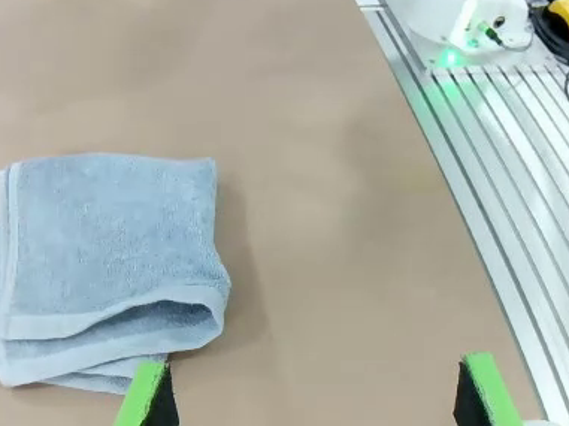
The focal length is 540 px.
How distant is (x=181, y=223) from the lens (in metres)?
0.393

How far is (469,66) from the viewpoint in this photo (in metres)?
0.763

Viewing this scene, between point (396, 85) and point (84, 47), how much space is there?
338 mm

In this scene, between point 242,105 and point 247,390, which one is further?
point 242,105

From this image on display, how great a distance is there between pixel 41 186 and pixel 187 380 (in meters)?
0.207

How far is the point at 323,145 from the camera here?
464 millimetres

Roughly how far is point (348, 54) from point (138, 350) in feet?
1.200

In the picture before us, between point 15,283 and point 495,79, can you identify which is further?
point 495,79

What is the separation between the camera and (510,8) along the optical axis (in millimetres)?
744

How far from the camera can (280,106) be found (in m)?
0.495

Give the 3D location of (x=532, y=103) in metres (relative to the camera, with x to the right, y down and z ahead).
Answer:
(0.359, -0.161, 0.724)

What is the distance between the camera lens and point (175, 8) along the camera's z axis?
598 mm

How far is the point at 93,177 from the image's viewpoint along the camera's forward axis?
0.423 m

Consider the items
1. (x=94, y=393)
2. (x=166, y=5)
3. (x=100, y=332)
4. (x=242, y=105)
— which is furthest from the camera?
(x=166, y=5)

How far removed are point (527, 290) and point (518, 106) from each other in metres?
0.305

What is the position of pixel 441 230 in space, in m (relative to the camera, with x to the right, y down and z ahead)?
(0.123, 0.014, 0.412)

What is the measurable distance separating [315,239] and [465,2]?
50.7 centimetres

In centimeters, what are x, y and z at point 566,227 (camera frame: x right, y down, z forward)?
(33.8, 1.6, 59.0)

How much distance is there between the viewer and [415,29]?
2.585 ft

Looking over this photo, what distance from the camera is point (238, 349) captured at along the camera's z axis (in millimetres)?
351

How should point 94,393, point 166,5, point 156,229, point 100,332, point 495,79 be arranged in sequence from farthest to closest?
1. point 495,79
2. point 166,5
3. point 156,229
4. point 100,332
5. point 94,393

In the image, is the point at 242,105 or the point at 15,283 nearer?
the point at 15,283

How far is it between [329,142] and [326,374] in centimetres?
20.8
